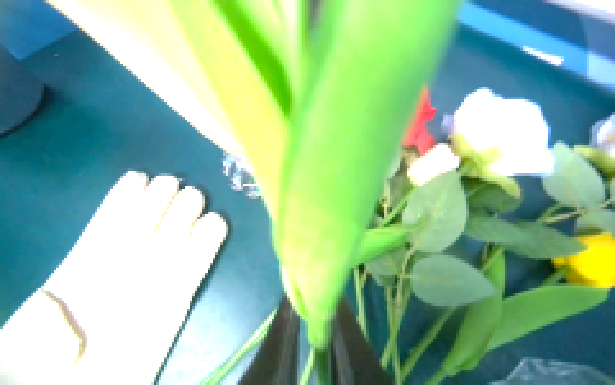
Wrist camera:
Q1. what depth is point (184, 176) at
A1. ~24.0 centimetres.

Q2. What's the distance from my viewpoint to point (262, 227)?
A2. ~21.2 centimetres.

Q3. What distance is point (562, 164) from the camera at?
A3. ~18.3 centimetres.

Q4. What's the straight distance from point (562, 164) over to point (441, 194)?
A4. ~12.0 centimetres.

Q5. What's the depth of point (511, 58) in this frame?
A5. ~29.0 centimetres.

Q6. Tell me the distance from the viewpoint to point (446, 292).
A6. ~15.6 centimetres.

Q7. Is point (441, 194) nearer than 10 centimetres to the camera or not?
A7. No.

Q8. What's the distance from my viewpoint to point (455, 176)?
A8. ~16.4 centimetres.

